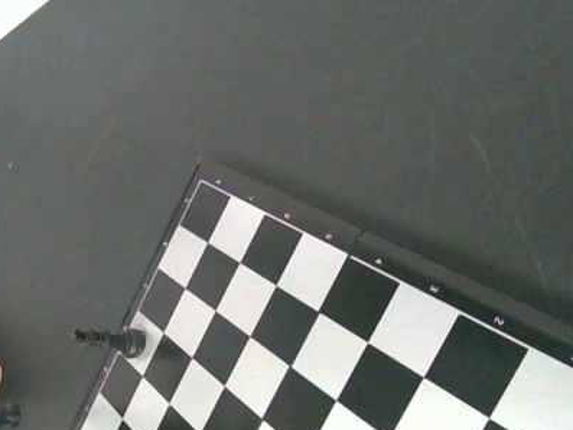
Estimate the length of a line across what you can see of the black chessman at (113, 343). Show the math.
Physical size: about 4.2 cm
Edges: (80, 343), (145, 343)
Apparent size = 145 - 80 = 65 px
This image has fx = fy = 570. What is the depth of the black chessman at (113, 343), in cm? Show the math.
Distance = focal length * physical size / apparent size = 570 * 4.2 / 65 = 36.8 cm
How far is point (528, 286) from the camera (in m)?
0.24
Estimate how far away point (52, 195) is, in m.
0.51
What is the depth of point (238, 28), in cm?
39.9
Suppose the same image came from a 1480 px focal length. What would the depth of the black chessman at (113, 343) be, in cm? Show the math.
Distance = focal length * physical size / apparent size = 1480 * 4.2 / 65 = 95.6 cm
